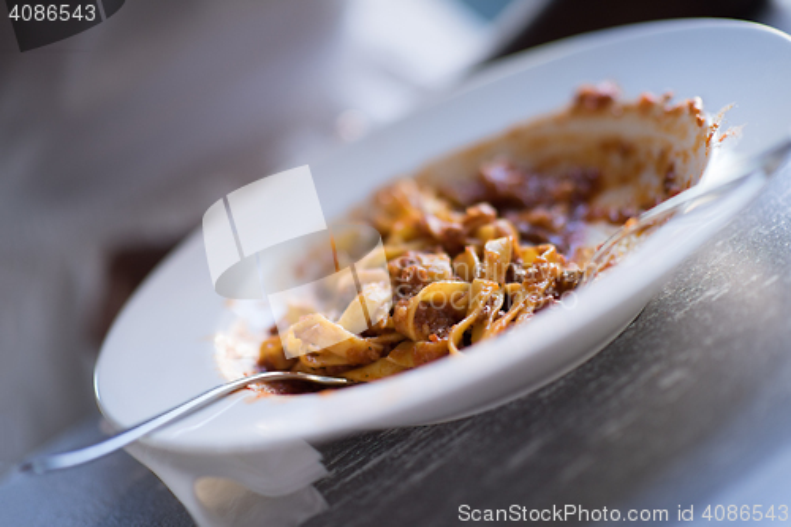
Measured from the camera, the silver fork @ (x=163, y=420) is 14 in away.
